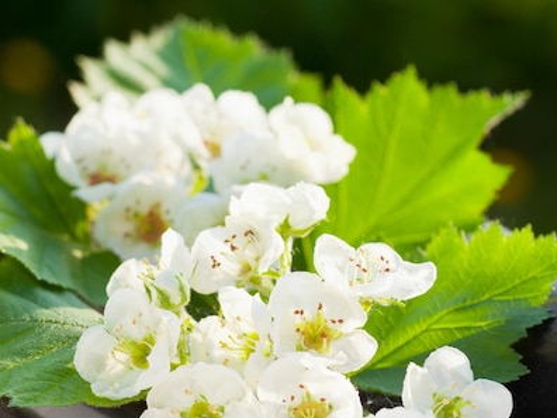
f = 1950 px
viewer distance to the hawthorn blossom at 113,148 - 36.8 centimeters.
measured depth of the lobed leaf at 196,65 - 43.0 centimeters.
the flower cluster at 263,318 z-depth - 30.2 centimeters.
